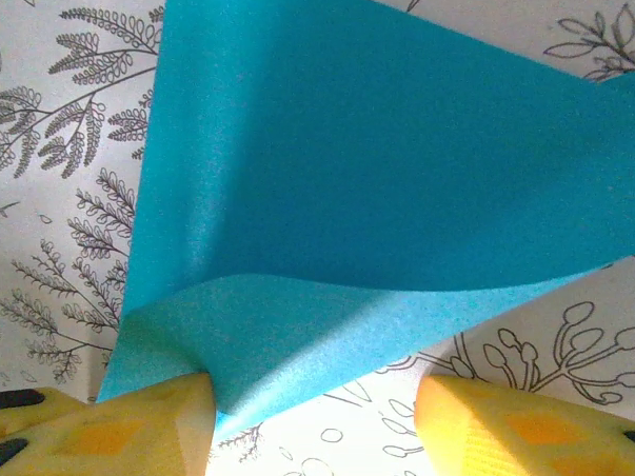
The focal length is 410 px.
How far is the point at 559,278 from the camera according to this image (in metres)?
0.07

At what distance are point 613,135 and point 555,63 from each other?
14 millimetres

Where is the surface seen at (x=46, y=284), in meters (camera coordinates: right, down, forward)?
(-0.083, 0.014, 0.124)

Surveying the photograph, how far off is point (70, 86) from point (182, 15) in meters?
0.04

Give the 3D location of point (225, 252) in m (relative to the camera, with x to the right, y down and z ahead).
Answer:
(-0.020, 0.003, 0.089)

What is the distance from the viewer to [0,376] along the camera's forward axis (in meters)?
0.15

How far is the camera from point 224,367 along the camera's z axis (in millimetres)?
94

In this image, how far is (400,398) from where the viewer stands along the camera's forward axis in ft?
0.31

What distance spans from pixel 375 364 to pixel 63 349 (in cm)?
10.4

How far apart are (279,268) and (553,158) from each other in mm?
53

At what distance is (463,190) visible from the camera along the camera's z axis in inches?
2.77

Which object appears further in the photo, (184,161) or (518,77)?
(184,161)

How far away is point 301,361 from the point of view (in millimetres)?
88

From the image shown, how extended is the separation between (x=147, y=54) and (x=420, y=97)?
60 mm

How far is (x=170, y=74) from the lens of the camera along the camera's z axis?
8.5 centimetres

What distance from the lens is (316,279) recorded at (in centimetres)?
8.3

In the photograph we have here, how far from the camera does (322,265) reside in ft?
0.27

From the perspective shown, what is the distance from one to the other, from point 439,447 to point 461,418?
0.02 m

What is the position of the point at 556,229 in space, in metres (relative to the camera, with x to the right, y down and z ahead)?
(0.040, -0.002, 0.068)

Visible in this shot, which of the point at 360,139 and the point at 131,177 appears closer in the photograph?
the point at 360,139

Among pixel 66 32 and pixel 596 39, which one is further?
pixel 66 32
